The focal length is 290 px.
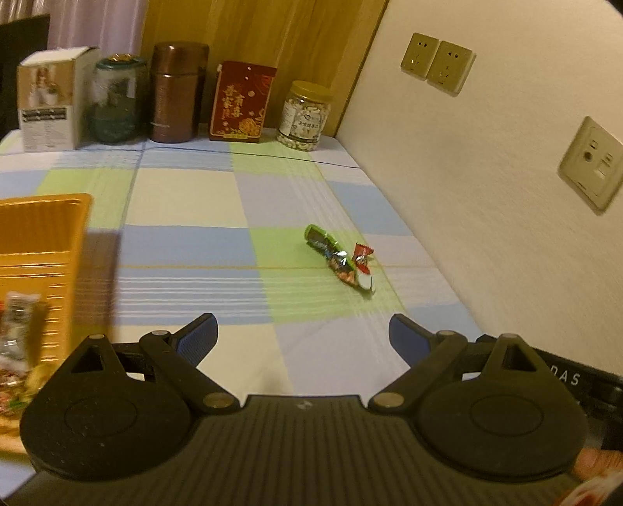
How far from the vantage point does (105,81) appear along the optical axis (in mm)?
364

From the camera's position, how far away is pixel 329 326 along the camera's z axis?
308 millimetres

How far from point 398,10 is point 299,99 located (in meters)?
0.323

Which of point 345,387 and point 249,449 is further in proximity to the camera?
point 345,387

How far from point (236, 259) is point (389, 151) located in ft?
1.282

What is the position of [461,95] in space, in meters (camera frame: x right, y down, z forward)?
(0.256, -0.245, 0.373)

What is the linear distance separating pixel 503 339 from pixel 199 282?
0.941ft

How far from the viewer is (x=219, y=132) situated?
0.530 meters

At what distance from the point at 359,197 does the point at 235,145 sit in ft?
0.866

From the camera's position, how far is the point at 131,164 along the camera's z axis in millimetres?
419

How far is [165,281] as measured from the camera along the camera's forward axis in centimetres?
28.8

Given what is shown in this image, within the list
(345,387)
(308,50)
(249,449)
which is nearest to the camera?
(249,449)

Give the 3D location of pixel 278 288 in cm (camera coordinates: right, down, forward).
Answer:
(-2.8, 4.6, 32.7)

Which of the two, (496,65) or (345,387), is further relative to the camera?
(496,65)

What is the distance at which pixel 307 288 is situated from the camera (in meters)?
0.339

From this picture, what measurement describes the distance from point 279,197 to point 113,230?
255mm

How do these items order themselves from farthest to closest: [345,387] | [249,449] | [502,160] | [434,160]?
[434,160] → [502,160] → [345,387] → [249,449]

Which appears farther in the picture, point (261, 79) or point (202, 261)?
point (261, 79)

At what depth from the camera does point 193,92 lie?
45.7 centimetres

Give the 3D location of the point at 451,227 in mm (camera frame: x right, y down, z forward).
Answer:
(237, -32, 423)

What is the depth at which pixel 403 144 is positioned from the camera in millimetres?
513

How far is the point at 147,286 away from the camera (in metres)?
0.275

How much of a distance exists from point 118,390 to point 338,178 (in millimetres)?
549
